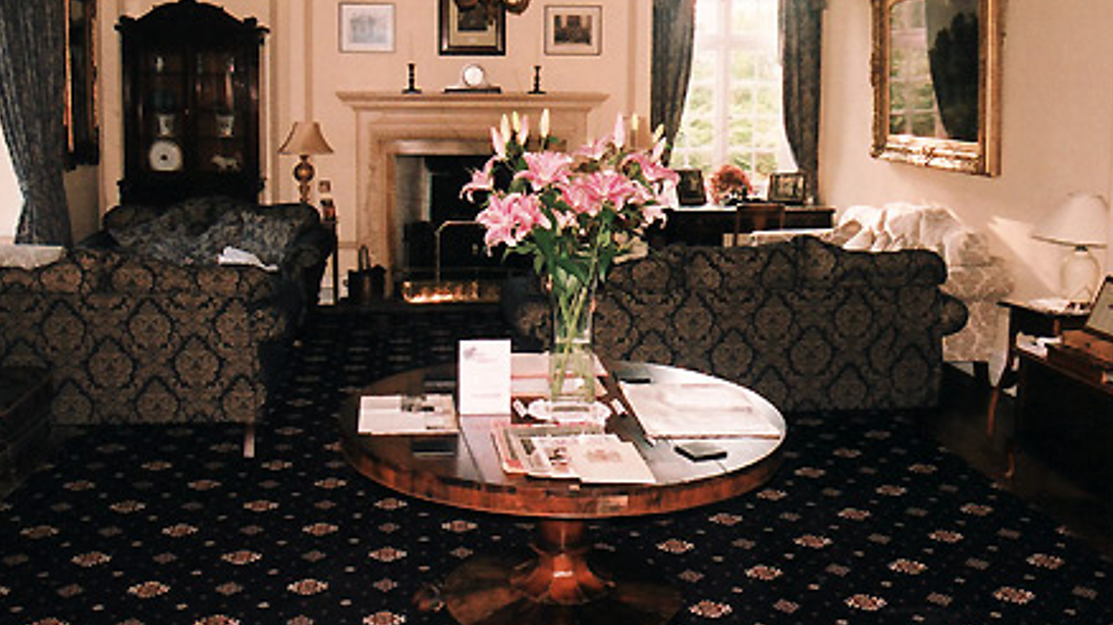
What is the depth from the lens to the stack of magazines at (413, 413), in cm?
376.1
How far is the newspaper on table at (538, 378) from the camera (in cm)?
419.5
